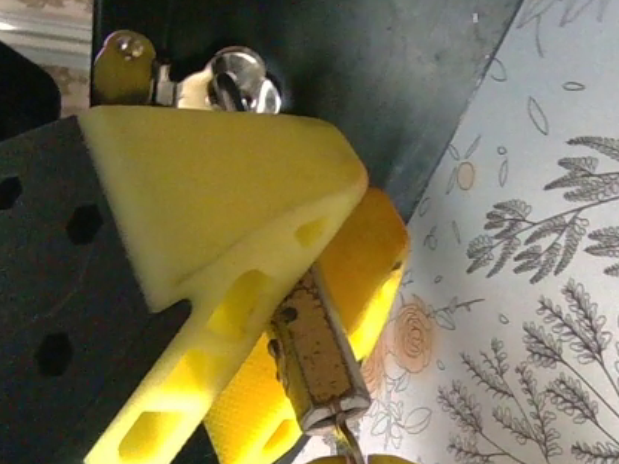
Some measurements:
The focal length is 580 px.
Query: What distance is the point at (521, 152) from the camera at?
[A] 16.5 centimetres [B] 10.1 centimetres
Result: A
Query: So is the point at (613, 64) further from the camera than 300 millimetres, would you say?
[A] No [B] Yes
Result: A
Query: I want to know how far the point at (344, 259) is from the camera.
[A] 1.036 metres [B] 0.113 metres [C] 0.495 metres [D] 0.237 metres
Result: B
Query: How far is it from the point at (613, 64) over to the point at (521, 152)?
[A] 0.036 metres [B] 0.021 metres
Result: A
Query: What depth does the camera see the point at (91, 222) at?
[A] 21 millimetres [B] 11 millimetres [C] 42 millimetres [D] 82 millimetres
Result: D
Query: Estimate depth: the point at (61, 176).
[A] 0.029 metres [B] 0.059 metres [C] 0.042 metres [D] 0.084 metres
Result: D
